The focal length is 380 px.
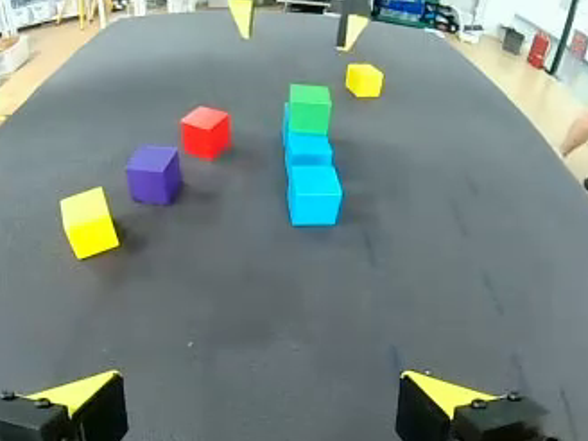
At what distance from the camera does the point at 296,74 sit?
0.445 meters

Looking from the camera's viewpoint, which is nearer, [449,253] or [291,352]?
[291,352]

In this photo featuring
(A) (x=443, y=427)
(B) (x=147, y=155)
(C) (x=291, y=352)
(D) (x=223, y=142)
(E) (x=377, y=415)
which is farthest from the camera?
(D) (x=223, y=142)

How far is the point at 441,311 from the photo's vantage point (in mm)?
218

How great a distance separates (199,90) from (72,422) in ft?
1.267

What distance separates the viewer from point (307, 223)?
0.839 ft

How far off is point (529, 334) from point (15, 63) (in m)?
3.636

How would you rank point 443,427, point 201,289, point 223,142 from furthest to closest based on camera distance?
point 223,142 > point 201,289 > point 443,427

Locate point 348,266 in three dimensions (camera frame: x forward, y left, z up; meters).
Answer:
(0.237, -0.035, -0.029)

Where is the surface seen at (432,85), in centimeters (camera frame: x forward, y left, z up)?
(47.5, -19.2, 18.8)

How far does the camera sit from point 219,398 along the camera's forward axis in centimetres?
16.8

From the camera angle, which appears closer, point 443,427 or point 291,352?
point 443,427

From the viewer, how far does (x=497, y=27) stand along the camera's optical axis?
4088mm

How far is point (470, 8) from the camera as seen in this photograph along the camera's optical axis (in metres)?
3.851

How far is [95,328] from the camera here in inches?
7.33

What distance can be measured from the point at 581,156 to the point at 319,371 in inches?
115.64

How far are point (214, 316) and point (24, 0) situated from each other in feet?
17.105

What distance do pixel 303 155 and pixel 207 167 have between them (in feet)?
0.264

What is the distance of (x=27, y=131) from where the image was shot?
32.6 centimetres

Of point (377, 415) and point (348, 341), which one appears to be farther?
point (348, 341)

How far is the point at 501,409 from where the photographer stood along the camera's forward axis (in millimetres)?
66

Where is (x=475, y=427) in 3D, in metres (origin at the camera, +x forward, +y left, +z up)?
(0.060, -0.037, -0.040)

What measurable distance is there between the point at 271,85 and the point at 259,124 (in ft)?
0.306
